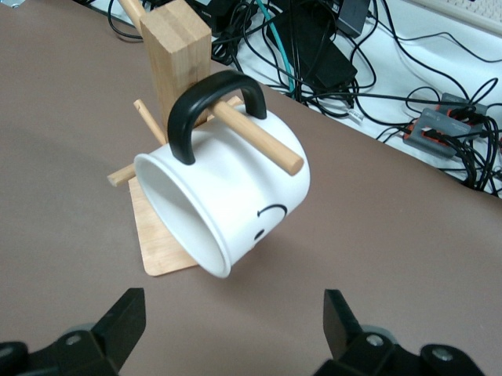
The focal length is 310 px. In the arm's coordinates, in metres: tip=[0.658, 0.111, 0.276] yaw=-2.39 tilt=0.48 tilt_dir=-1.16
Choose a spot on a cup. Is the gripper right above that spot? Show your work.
Cup: pixel (227, 200)
Spot straight below the gripper: (213, 306)
Gap right in the picture ≈ -0.006 m (measured parallel to the ground, though from here the point appears right of the landing spot)
Gap up in the picture ≈ 0.054 m
Picture right, in the arm's axes = (cos(yaw), sin(yaw)) = (cos(-2.39), sin(-2.39)) = (-0.731, -0.683)
Picture up, in the arm's axes = (-sin(yaw), cos(yaw)) = (0.683, -0.731)
Move = gap right × picture right + gap up × picture up = -0.006 × (-0.731, -0.683) + 0.054 × (0.683, -0.731) = (0.041, -0.035) m
Goal = tip + move = (0.658, 0.111) + (0.041, -0.035) = (0.699, 0.076) m
Length of the move = √(0.041² + (-0.035)²) = 0.054 m
Lined up (within 0.02 m)? 0.054 ≥ 0.02, so no
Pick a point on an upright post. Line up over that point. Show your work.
Upright post: pixel (176, 48)
Spot straight below the gripper: (213, 306)
Gap right in the picture ≈ -0.033 m
Gap up in the picture ≈ 0.111 m
Picture right, in the arm's axes = (cos(yaw), sin(yaw)) = (cos(-2.39), sin(-2.39)) = (-0.731, -0.683)
Picture up, in the arm's axes = (-sin(yaw), cos(yaw)) = (0.683, -0.731)
Move = gap right × picture right + gap up × picture up = -0.033 × (-0.731, -0.683) + 0.111 × (0.683, -0.731) = (0.100, -0.059) m
Goal = tip + move = (0.658, 0.111) + (0.100, -0.059) = (0.758, 0.052) m
Length of the move = √(0.100² + (-0.059)²) = 0.116 m
Lined up before moving (within 0.02 m)? 0.116 ≥ 0.02, so no
